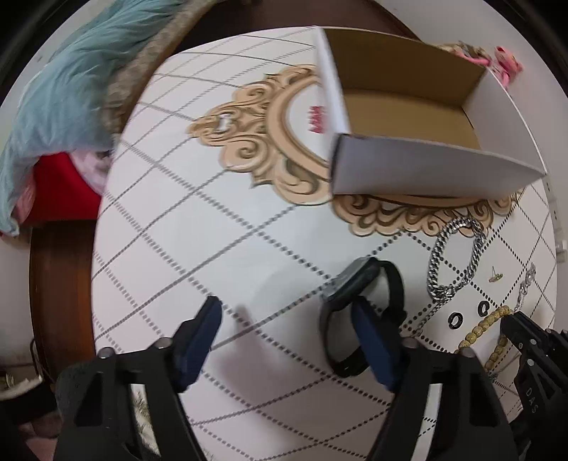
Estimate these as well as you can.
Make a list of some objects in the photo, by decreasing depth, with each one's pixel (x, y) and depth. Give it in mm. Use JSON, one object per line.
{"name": "silver chain bracelet", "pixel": [441, 295], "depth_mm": 125}
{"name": "black smartwatch", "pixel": [344, 289], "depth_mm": 107}

